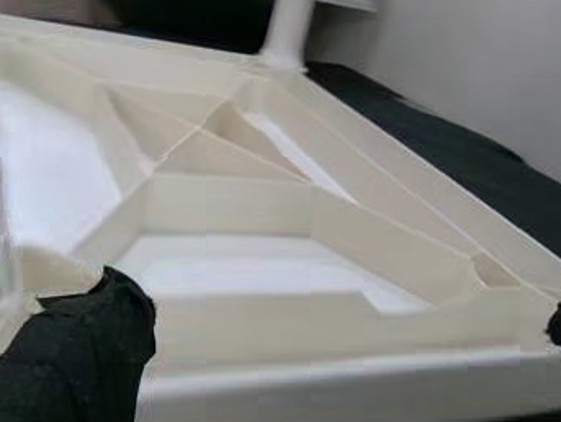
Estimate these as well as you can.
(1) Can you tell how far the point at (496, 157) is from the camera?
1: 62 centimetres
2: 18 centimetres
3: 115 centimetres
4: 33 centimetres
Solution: 1
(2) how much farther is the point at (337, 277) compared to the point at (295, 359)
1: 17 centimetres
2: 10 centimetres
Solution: 2
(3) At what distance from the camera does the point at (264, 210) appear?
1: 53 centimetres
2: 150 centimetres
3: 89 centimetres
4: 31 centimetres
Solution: 4
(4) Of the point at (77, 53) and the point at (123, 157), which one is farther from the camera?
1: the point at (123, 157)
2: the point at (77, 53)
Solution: 2
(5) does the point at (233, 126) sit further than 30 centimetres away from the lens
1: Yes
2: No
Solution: 1
